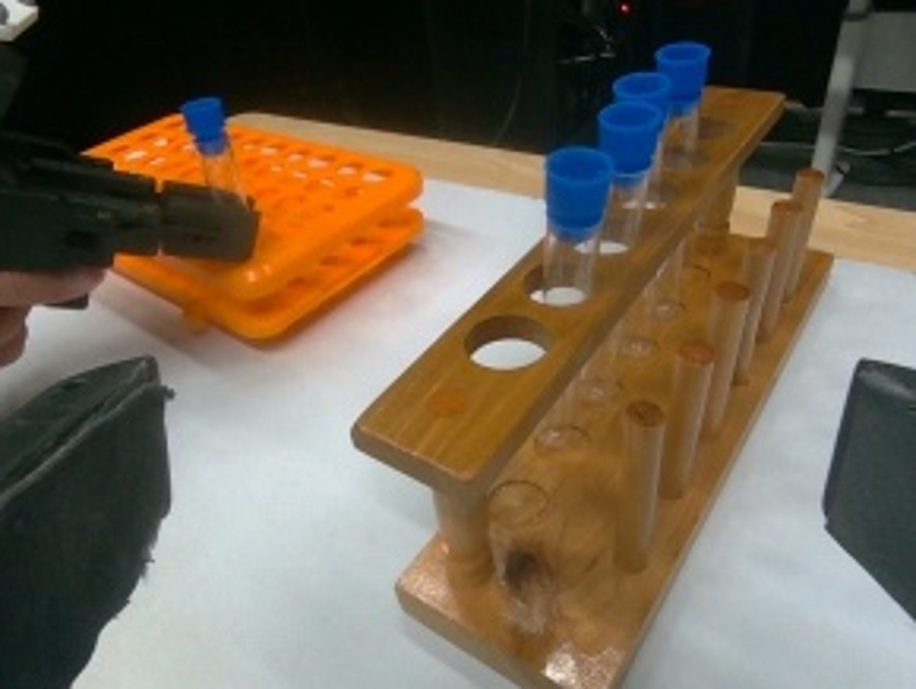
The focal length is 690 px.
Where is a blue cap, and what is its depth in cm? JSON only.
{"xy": [576, 165], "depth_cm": 17.0}
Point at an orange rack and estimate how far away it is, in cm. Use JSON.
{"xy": [339, 219], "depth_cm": 33.2}
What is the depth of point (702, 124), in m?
0.27
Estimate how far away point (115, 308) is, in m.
0.39
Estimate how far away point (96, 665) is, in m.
0.22
